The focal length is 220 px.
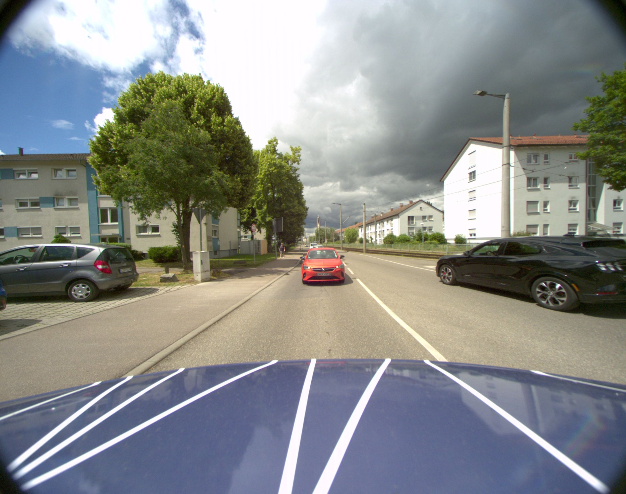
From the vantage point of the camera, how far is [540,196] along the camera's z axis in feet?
82.2

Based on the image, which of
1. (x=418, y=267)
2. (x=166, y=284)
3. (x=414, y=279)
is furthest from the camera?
(x=418, y=267)

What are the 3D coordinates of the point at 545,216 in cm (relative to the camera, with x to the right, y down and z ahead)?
(2654, -376, 2518)

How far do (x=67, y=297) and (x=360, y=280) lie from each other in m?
9.41

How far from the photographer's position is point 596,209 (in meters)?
25.9

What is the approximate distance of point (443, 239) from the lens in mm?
36673

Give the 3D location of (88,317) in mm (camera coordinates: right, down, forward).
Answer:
(-5330, 1608, 5182)

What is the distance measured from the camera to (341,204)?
44990 mm

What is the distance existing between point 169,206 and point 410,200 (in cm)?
5718

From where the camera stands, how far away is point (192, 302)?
257 inches

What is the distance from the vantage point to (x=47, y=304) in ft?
20.2

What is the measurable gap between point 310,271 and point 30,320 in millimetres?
7308

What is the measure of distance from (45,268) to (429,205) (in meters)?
61.0

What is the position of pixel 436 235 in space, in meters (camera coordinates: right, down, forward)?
(20.58, -2.30, 37.11)

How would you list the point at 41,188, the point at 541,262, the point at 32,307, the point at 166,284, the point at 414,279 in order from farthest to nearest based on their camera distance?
the point at 41,188, the point at 414,279, the point at 166,284, the point at 32,307, the point at 541,262

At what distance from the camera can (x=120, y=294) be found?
739cm

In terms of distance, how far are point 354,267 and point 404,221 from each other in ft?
145

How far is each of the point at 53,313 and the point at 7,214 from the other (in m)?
26.5

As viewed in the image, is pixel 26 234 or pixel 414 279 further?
pixel 26 234

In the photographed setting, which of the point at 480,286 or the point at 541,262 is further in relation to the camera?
the point at 480,286

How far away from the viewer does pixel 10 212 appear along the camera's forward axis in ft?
65.9

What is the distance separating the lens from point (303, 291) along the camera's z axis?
8215 millimetres

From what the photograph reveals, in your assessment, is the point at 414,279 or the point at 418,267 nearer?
the point at 414,279
